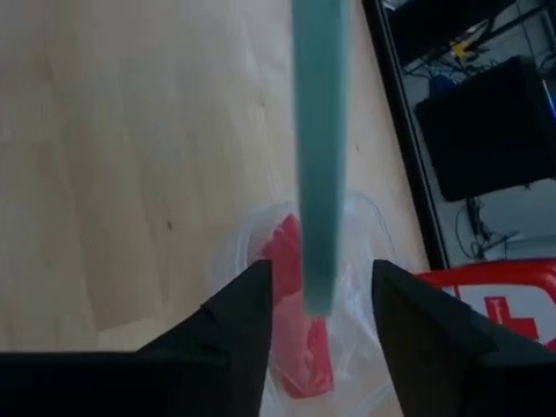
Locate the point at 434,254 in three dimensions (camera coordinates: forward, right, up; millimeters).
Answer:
(463, 196, -57)

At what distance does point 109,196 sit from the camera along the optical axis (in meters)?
0.25

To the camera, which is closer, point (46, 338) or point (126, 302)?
point (46, 338)

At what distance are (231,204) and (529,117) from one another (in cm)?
190.5

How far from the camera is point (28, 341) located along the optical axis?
20.6 cm

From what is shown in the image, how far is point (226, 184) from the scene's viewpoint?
30.8cm

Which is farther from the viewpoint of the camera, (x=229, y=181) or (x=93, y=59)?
(x=229, y=181)

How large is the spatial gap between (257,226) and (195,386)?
275 millimetres

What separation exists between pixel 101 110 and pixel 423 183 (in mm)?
371

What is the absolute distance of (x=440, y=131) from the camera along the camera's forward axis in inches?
80.75

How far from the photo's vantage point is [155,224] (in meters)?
0.26

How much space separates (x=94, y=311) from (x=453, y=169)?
83.32 inches

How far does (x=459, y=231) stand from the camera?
7.054 feet

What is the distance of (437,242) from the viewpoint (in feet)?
1.51

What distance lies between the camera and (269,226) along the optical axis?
0.33 meters

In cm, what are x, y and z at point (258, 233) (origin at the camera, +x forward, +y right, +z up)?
(31.7, -1.6, -2.1)

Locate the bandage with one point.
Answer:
(295,302)

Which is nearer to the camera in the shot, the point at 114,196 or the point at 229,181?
the point at 114,196
